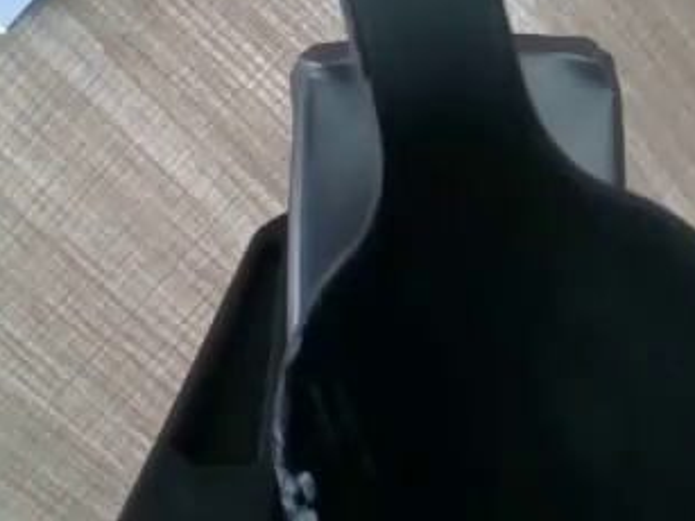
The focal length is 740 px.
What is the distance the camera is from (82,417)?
0.614ft

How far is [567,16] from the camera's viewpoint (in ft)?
0.598

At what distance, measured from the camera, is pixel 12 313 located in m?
0.181

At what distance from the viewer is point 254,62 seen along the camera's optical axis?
177 mm

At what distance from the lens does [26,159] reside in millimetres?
175

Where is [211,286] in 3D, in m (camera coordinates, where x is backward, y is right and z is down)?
(-0.185, -0.034, 0.007)

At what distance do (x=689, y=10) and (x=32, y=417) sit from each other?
194 mm

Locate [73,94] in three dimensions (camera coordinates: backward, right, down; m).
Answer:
(-0.173, -0.064, -0.039)

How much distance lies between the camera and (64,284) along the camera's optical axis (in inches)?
7.11

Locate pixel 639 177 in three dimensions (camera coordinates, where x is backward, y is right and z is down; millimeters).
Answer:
(-191, 76, -21)

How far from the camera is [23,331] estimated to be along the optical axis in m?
0.182

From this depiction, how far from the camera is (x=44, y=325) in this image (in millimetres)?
182

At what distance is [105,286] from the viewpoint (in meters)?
0.182
